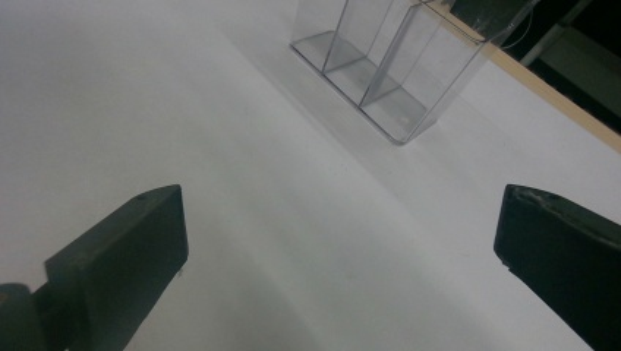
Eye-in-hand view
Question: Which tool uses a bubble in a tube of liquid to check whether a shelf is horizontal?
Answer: A spirit level

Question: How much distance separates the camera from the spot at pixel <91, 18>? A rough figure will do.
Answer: 22 cm.

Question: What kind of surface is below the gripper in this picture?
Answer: A plain white, flat surface

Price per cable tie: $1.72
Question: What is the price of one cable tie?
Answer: $1.72

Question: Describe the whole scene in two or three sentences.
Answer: Two dark gripper fingers reach in from the left and right edges, with nothing held between them. Beyond them, a clear plastic container with dividers stands on a plain white surface. A light brown edge and a dark area can be seen at the top right.

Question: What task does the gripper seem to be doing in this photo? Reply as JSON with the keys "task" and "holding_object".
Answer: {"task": "unclear; the open gripper is over a surface with a clear divided container nearby", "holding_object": false}

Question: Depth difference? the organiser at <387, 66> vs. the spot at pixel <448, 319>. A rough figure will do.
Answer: 4 cm.

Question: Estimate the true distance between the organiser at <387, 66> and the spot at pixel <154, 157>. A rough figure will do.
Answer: 15 cm.

